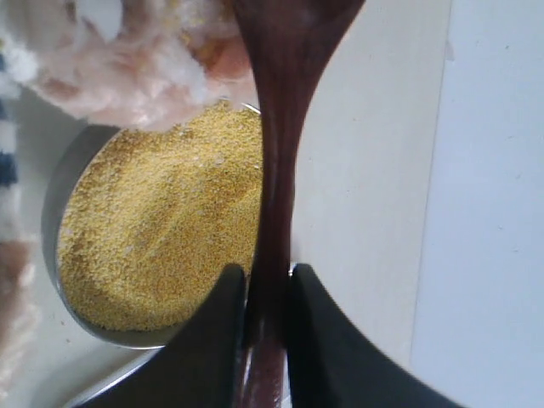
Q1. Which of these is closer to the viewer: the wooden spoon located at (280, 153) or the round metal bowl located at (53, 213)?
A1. The wooden spoon is nearer the lens.

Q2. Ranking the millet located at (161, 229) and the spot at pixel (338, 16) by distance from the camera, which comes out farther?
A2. The millet located at (161, 229) is the farther one.

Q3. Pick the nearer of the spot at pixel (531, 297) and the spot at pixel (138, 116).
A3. The spot at pixel (138, 116) is closer.

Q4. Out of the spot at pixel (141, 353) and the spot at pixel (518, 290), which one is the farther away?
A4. The spot at pixel (518, 290), by depth.

